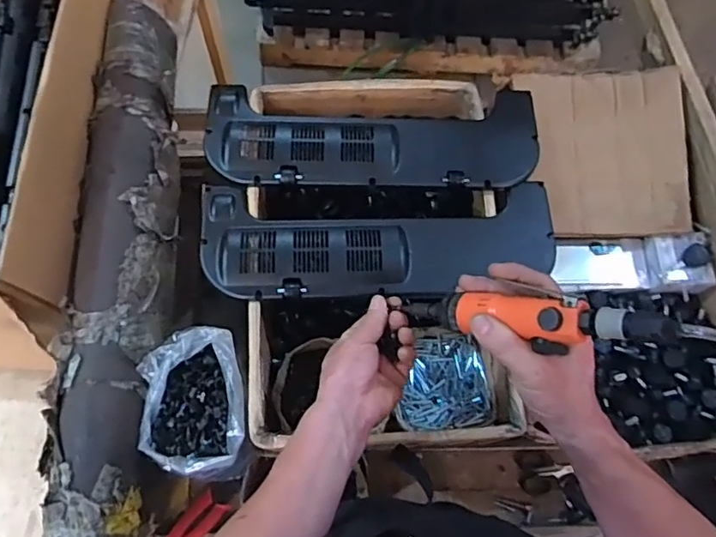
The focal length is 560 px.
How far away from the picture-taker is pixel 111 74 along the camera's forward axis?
0.824 meters

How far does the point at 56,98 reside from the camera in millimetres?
737

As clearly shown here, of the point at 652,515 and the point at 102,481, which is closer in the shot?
the point at 652,515

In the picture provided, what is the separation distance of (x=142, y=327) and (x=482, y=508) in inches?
23.02

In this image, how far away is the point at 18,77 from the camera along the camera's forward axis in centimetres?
73.2

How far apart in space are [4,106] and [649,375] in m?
0.957

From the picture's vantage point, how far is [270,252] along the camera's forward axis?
0.735m

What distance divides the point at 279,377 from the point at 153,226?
0.278 meters

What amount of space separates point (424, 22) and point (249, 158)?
1.151 metres

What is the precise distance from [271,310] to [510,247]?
0.384m

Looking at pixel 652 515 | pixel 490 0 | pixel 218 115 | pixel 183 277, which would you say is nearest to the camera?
pixel 652 515

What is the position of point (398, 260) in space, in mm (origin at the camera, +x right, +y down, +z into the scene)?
(53, -11, 747)

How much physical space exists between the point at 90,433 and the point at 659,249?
0.836 meters

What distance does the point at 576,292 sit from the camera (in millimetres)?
864

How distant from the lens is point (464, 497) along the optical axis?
2.948ft

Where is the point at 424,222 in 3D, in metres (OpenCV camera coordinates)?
(0.090, -0.063, 0.770)

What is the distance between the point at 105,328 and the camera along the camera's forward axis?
27.76 inches

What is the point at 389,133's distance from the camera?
2.642ft

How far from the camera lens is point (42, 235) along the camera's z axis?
0.712 metres

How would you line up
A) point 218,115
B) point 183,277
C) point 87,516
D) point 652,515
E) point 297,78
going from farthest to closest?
point 297,78
point 183,277
point 218,115
point 87,516
point 652,515

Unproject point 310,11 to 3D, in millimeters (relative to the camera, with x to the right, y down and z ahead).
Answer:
(-156, -843, 1831)

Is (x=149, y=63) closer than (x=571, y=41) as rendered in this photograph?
Yes

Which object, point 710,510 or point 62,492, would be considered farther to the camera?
point 710,510
